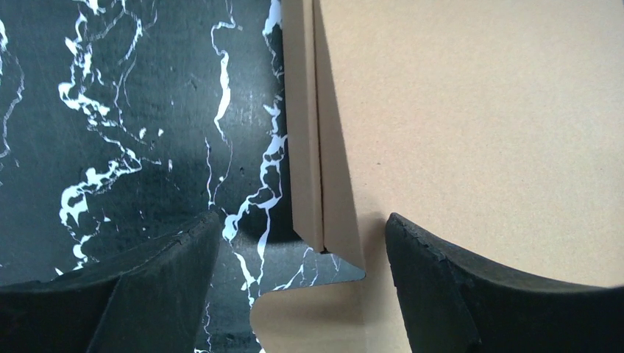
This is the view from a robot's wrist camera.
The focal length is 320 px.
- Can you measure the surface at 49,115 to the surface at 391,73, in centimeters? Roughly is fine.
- approximately 22cm
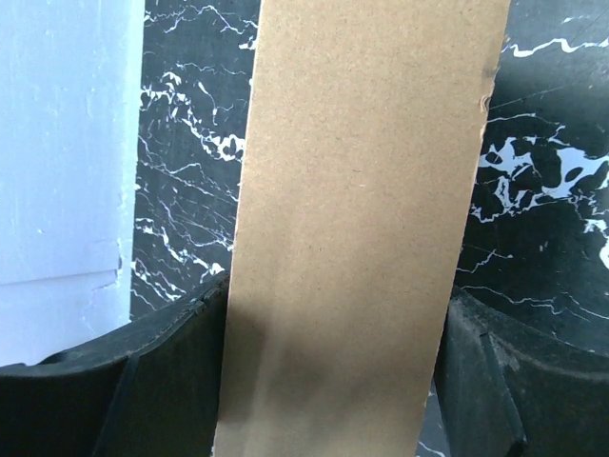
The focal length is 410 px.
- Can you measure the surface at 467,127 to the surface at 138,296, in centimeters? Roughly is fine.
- approximately 53cm
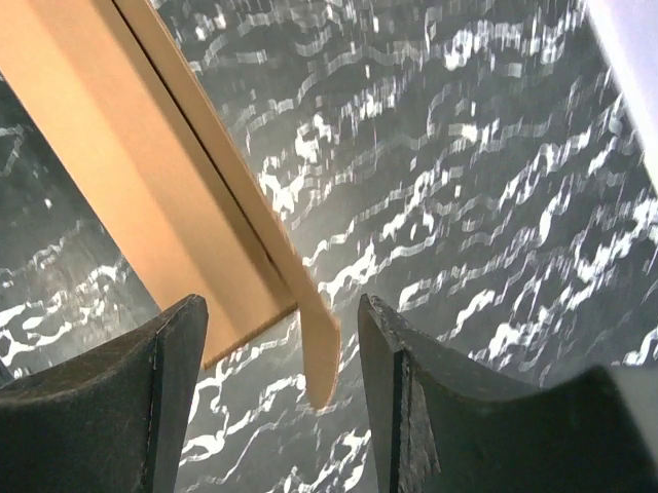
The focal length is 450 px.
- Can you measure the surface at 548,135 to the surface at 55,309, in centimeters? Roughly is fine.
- approximately 54cm
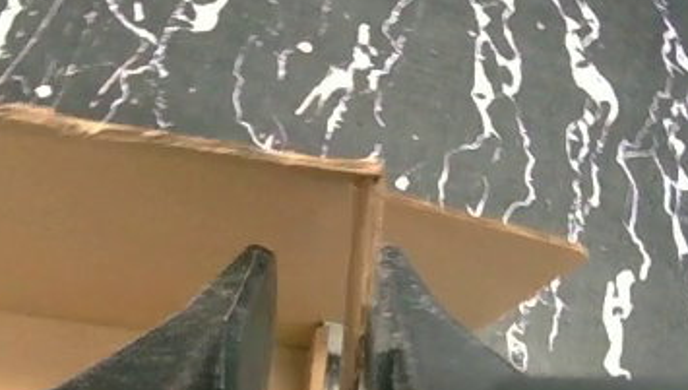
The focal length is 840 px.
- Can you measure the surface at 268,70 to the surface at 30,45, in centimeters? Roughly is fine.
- approximately 12cm
